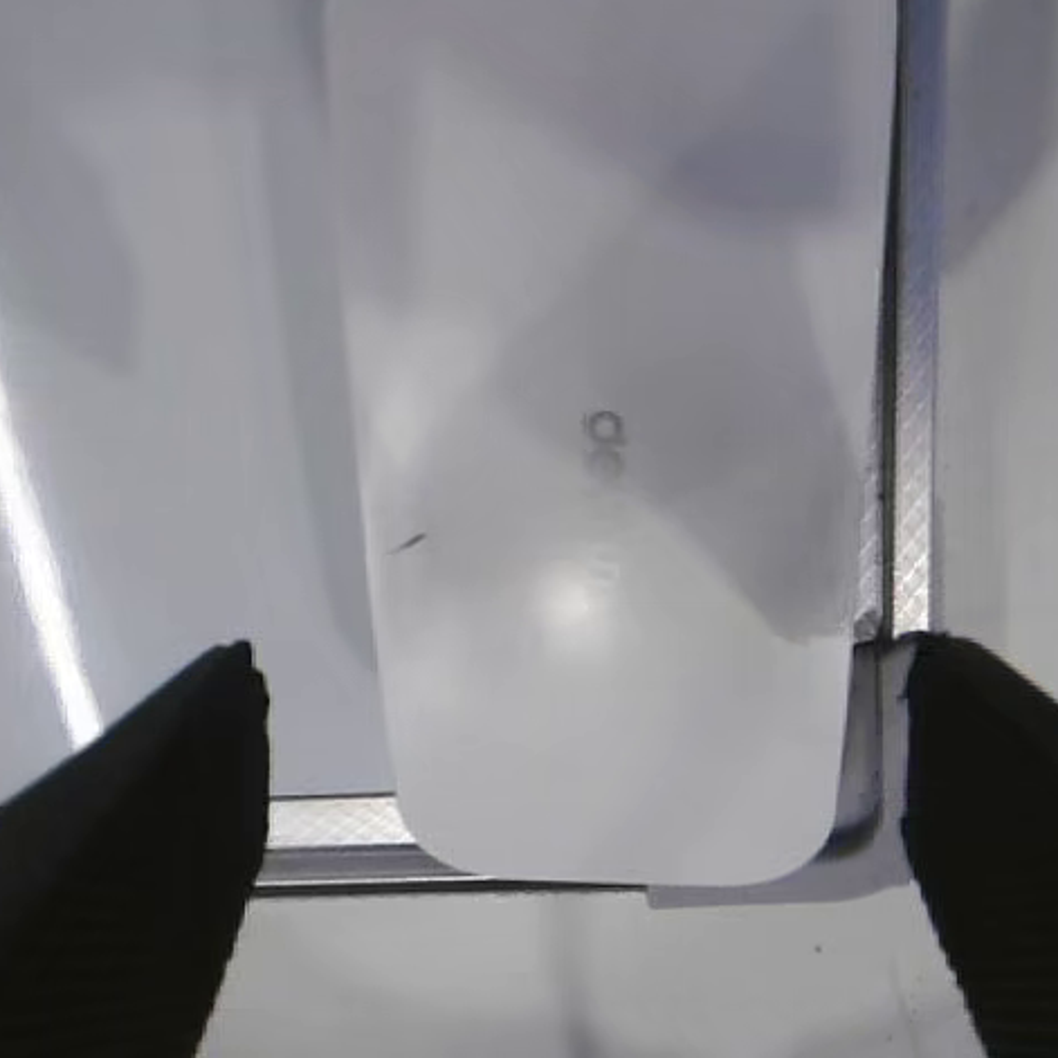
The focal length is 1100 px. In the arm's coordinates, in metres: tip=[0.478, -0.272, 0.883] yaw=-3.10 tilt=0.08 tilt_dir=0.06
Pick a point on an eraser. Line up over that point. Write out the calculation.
Eraser: pixel (609, 430)
Spot straight below the gripper: (592, 585)
Error right in the image ≈ 0.002 m
Error up in the image ≈ 0.022 m
Image right, in the arm's axes = (cos(yaw), sin(yaw)) = (cos(-3.10), sin(-3.10)) = (-0.999, -0.042)
Image up, in the arm's axes = (-sin(yaw), cos(yaw)) = (0.042, -0.999)
Move = error right × image right + error up × image up = 0.002 × (-0.999, -0.042) + 0.022 × (0.042, -0.999) = (-0.001, -0.022) m
New position = tip + move = (0.478, -0.272) + (-0.001, -0.022) = (0.477, -0.294) m
Length of the move = √((-0.001)² + (-0.022)²) = 0.022 m
Lined up before the move (within 0.02 m)? 0.022 ≥ 0.02, so no
